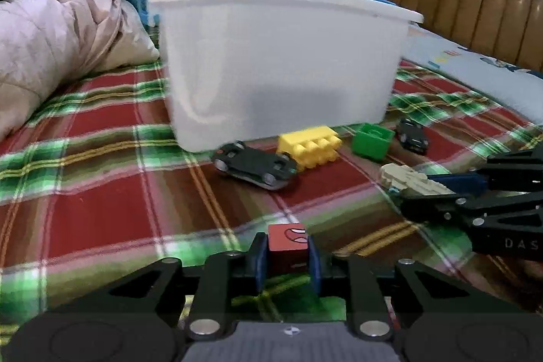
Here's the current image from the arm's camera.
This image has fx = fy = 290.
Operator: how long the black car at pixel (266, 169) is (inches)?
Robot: Approx. 2.4 in.
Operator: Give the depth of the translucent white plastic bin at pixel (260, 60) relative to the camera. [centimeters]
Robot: Approx. 21.1 cm.
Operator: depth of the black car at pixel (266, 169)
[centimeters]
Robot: Approx. 19.4 cm.
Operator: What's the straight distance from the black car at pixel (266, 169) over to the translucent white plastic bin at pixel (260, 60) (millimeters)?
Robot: Approx. 88 mm.
